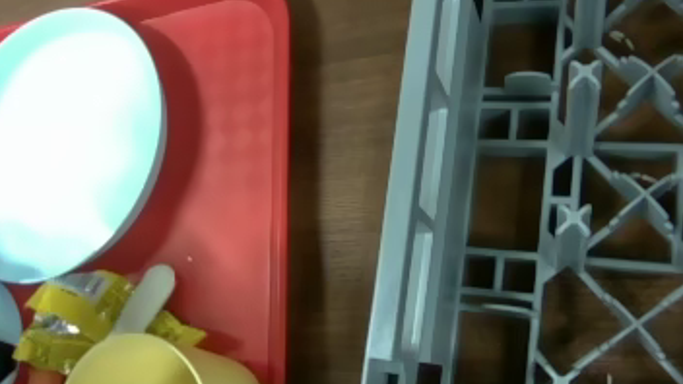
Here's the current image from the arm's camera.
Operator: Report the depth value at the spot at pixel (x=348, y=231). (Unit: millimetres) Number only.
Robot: 334
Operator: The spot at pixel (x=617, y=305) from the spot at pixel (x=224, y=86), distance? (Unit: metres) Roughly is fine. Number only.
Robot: 0.24
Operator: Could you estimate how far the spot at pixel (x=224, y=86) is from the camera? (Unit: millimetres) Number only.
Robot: 380
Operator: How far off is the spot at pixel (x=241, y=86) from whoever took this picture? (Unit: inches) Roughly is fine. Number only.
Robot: 15
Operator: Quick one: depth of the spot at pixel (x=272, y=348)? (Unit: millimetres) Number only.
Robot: 315
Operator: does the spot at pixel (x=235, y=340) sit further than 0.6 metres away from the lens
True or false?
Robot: false
